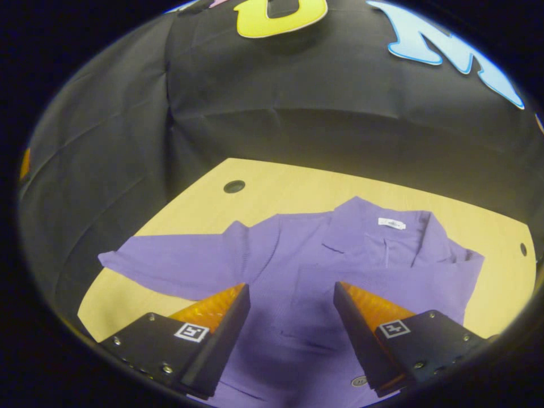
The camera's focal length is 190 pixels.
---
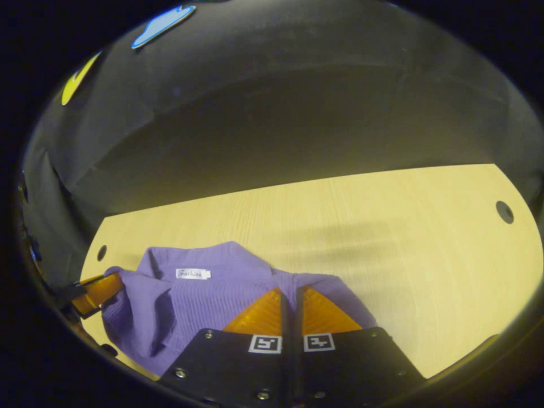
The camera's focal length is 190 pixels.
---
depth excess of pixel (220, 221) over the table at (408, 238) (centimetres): 11.2
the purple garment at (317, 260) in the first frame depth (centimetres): 25.0
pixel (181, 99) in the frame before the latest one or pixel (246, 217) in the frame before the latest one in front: pixel (246, 217) in the frame before the latest one
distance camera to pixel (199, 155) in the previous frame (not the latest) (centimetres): 68.5
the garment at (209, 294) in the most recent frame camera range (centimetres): 16.2
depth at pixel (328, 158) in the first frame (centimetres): 45.0
